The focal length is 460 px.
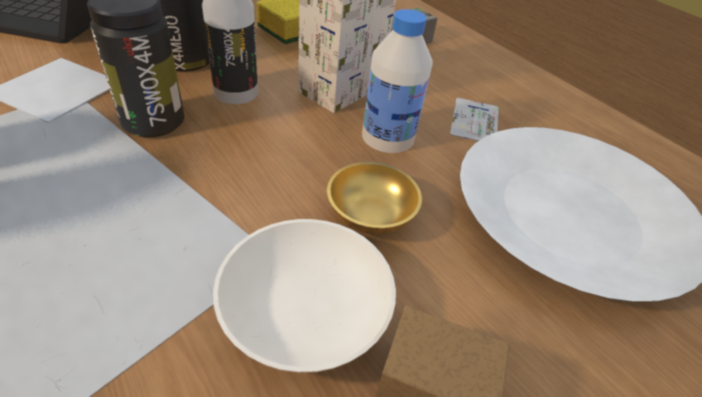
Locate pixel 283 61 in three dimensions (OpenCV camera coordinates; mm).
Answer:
(-91, -185, 617)

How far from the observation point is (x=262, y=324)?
32.6cm

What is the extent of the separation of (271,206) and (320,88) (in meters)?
0.180

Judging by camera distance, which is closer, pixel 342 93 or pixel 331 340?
pixel 331 340

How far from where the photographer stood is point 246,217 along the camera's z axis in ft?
1.333

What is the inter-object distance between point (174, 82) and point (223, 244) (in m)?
0.184

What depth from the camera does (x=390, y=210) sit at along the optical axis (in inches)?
16.68

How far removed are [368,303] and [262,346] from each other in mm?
82

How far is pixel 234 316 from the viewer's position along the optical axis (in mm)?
316

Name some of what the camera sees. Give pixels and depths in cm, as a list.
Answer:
- bottle [397, 84]: 43.7 cm
- bowl [304, 295]: 34.7 cm
- plate [584, 213]: 44.6 cm
- tile [53, 89]: 51.4 cm

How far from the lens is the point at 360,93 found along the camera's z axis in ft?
1.837

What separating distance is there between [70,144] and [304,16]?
0.892ft

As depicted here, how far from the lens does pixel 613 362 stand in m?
0.336

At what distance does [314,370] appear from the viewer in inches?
10.93

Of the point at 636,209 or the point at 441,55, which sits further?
the point at 441,55

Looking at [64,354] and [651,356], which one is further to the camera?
[651,356]

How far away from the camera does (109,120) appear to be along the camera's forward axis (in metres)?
0.488

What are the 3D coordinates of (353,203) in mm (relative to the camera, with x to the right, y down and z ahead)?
(2, 4, 426)
